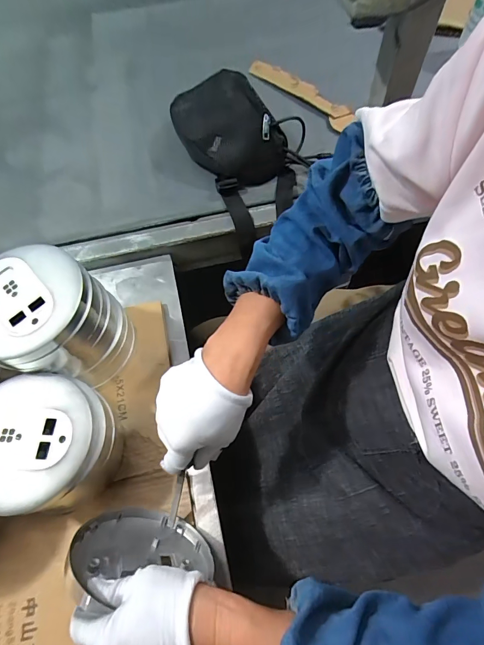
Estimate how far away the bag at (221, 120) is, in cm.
56.1
